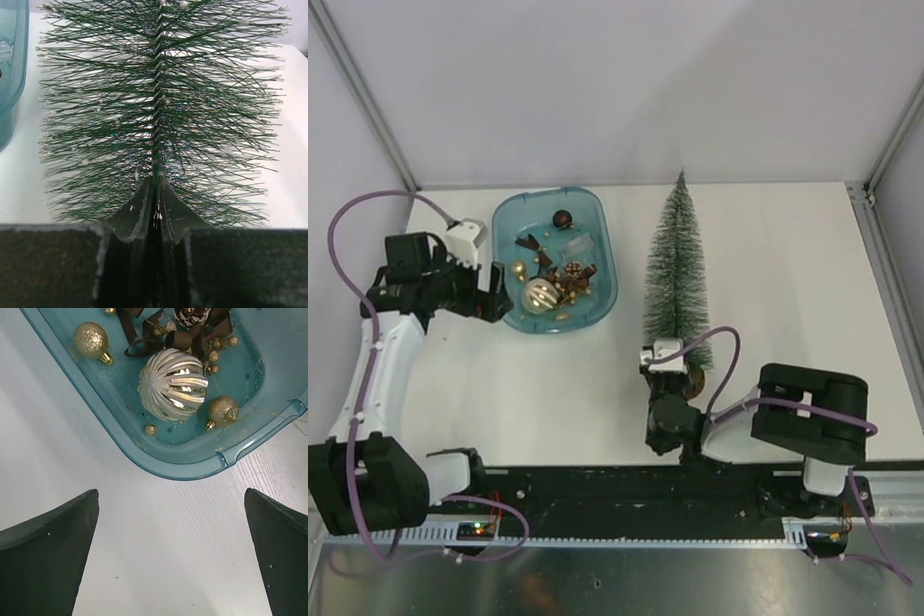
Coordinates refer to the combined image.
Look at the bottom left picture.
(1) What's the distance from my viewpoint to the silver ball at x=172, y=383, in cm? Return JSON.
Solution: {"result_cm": 25.0}
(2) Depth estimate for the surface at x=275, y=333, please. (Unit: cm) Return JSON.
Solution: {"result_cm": 28.7}
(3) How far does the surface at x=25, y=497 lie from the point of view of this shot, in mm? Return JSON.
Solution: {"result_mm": 312}
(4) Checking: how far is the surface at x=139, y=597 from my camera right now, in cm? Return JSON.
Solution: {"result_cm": 32.0}
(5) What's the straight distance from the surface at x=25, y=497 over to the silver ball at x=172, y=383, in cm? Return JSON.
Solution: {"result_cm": 22.0}
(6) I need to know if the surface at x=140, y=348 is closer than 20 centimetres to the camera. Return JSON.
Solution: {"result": false}
